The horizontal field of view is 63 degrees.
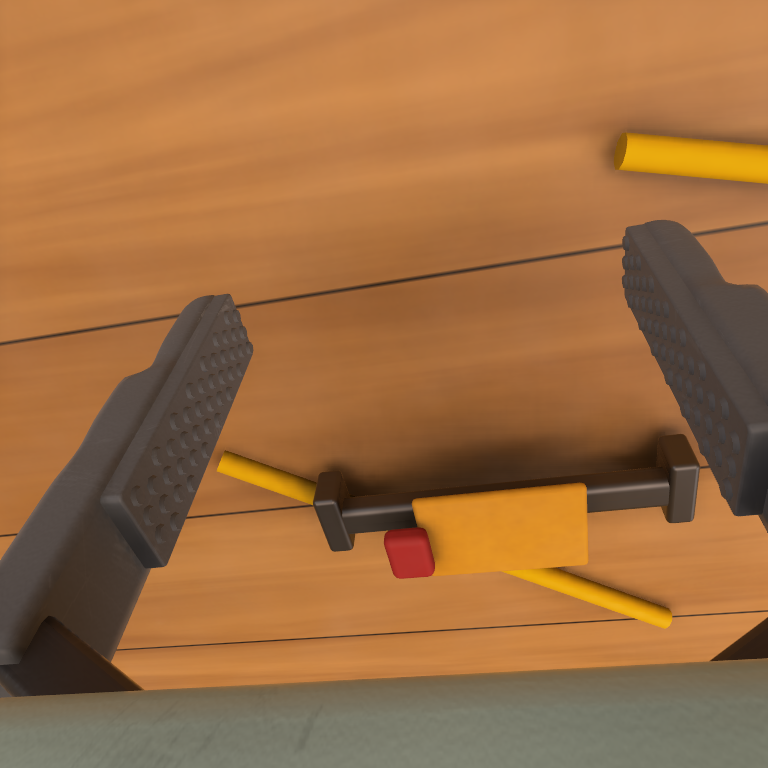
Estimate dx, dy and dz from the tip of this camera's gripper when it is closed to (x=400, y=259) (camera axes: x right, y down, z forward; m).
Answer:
(-0.003, -0.021, 0.069)

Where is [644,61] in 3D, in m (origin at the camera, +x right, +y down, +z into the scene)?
(0.068, -0.084, 0.164)

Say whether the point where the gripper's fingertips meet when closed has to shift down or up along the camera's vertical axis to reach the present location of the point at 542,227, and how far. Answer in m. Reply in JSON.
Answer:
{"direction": "up", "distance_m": 0.029}

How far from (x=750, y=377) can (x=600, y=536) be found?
0.692 feet

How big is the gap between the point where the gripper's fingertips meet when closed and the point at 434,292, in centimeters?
7.6

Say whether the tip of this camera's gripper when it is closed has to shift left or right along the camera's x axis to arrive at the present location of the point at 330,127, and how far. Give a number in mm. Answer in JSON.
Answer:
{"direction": "left", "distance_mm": 24}

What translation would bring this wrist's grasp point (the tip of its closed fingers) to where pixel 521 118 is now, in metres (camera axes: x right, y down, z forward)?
(0.030, -0.054, 0.041)

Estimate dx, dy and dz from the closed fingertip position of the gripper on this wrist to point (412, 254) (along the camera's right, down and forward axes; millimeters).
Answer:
(1, -22, 67)

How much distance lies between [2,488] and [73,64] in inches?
7.53

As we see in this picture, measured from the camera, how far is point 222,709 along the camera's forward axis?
43mm

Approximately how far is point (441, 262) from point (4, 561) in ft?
0.50

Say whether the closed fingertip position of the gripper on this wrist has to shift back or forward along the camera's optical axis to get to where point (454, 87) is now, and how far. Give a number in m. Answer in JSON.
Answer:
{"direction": "forward", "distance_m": 0.038}

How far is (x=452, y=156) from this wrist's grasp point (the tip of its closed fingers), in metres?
0.07

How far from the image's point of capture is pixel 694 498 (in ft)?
0.74

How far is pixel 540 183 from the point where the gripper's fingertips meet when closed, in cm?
7.5

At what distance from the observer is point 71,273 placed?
21.3 centimetres

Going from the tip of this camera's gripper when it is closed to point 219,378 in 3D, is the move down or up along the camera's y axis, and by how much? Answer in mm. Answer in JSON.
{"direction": "down", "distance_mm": 18}

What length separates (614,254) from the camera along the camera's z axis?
0.20 m

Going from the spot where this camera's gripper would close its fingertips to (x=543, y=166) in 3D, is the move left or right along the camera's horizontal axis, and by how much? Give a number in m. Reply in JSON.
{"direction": "right", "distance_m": 0.038}

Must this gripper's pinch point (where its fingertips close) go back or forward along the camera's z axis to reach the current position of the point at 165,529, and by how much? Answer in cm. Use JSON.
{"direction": "back", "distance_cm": 3.6}
